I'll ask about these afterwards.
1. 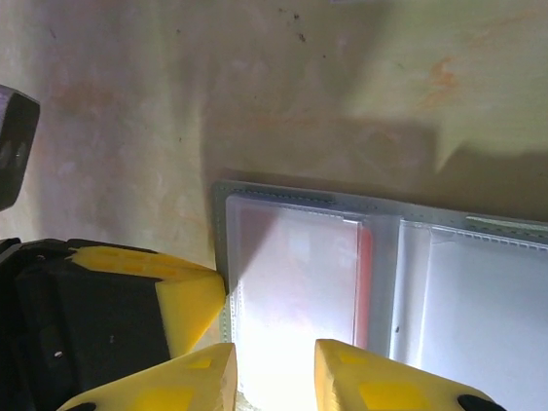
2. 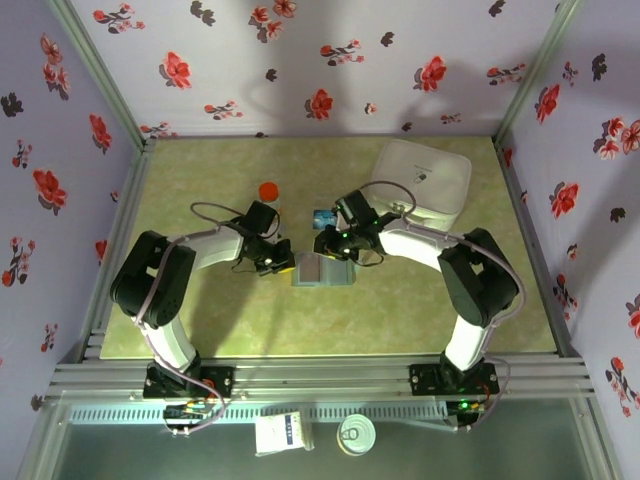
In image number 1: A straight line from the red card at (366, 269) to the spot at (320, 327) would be 30 millimetres long.
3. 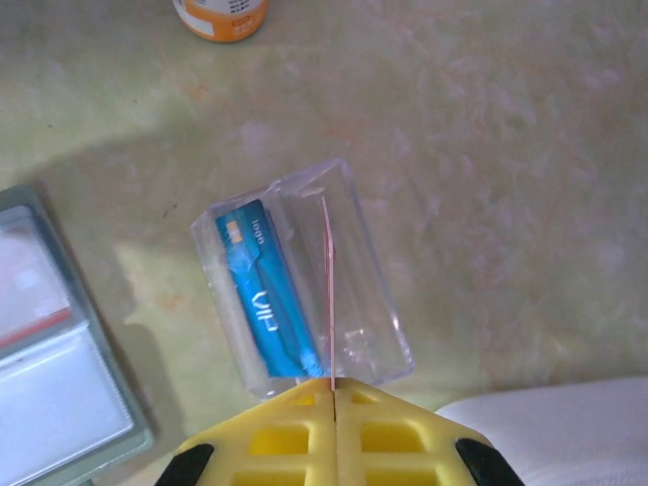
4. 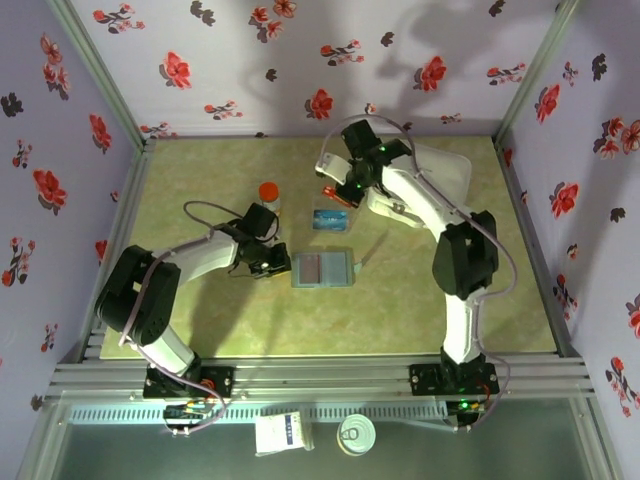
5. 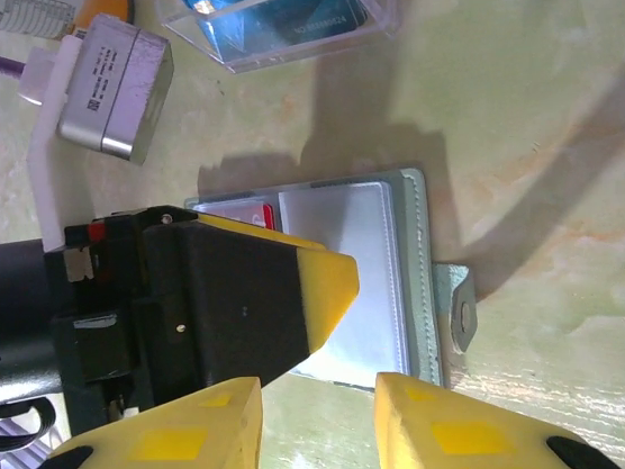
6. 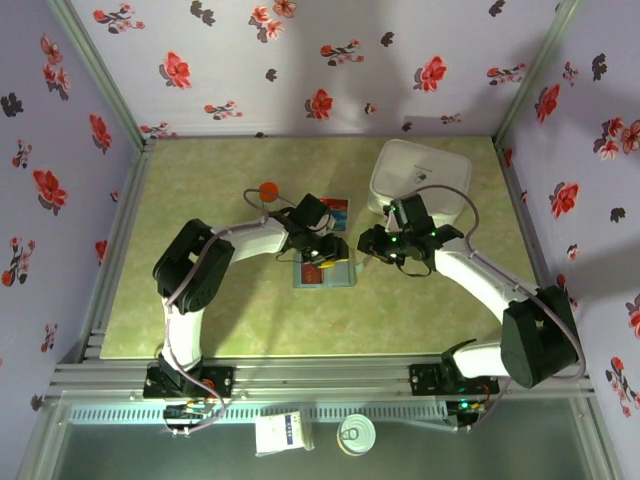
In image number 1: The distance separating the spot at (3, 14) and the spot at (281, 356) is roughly 315 millimetres.
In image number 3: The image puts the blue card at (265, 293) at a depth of 197 millimetres.
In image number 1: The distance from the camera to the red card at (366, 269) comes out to 122 millimetres.
